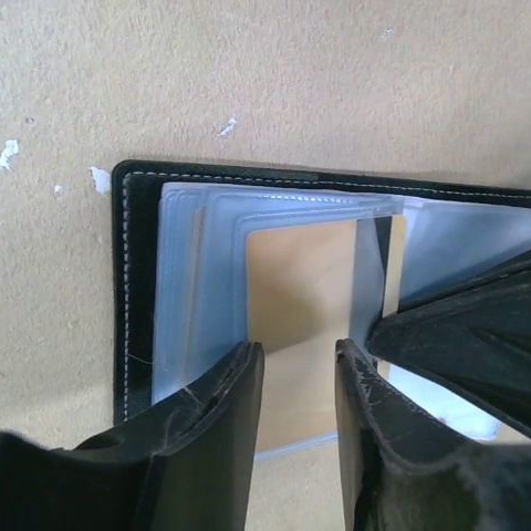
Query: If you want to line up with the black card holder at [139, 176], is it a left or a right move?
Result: From what I can see, left.
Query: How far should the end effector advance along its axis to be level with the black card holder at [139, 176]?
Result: Roughly 23 mm.
